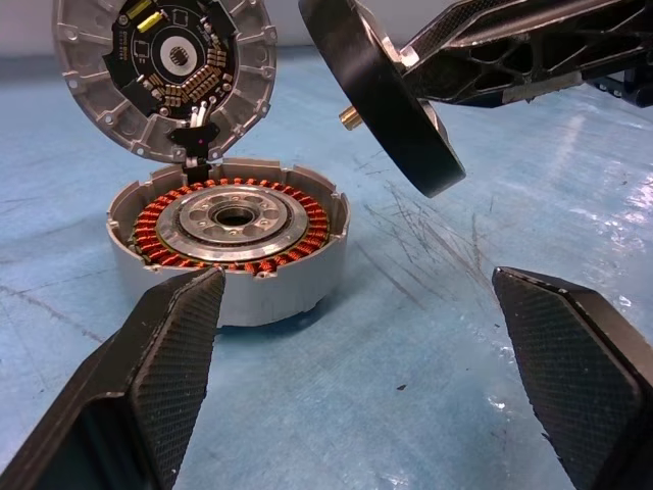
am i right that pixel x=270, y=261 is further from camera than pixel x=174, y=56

no

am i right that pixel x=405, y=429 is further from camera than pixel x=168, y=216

no

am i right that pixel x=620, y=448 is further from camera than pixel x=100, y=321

no

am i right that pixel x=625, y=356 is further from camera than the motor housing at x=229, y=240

no

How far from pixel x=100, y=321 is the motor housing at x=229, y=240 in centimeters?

approx. 5.9 centimeters

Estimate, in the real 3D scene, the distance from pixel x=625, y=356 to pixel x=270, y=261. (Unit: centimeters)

approx. 10.8 centimeters

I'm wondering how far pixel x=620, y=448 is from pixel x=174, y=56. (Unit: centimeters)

approx. 19.5 centimeters

